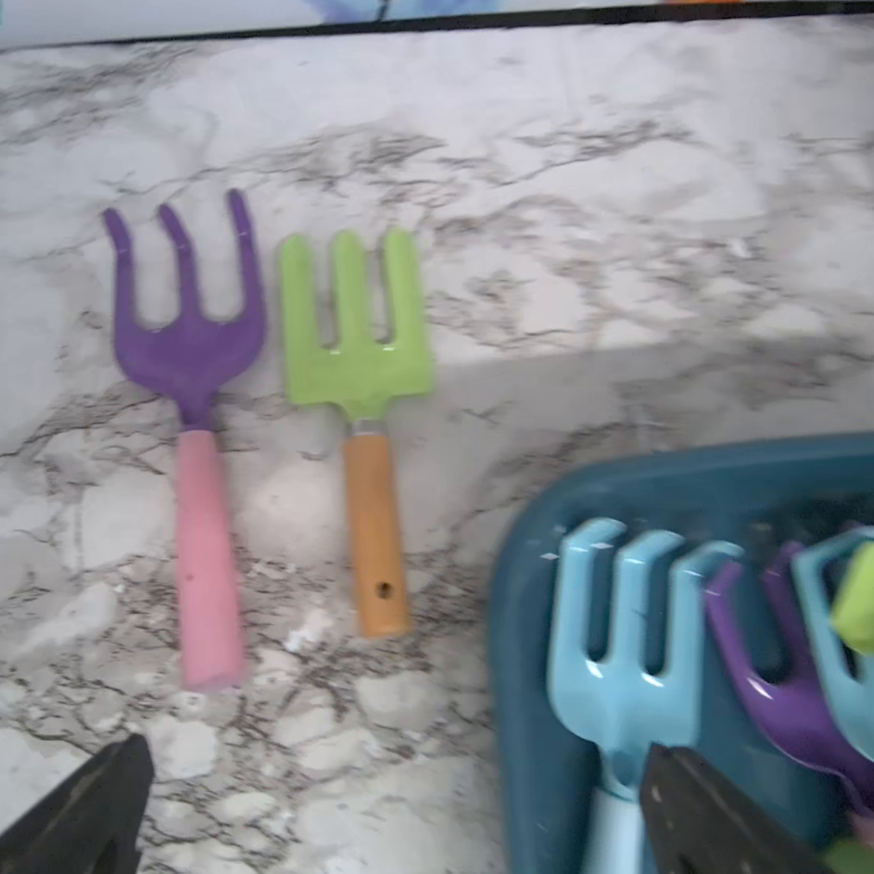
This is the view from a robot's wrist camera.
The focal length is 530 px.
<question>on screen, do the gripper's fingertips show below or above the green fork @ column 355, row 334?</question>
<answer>The gripper's fingertips appear below the green fork @ column 355, row 334 in the photo.</answer>
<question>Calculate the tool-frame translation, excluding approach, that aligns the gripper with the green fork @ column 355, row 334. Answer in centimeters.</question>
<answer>Aligning the claw with the green fork @ column 355, row 334 in gripper coordinates takes 1.8 cm to the left and 2.4 cm up.</answer>
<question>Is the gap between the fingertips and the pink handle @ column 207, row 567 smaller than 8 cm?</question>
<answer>No.</answer>
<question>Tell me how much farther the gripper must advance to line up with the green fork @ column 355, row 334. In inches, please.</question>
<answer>Approx. 7.7 in.</answer>
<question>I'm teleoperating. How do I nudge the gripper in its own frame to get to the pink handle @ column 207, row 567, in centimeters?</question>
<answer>The gripper should go 7.5 cm to the left, 4.3 cm down and 11.1 cm forward.</answer>
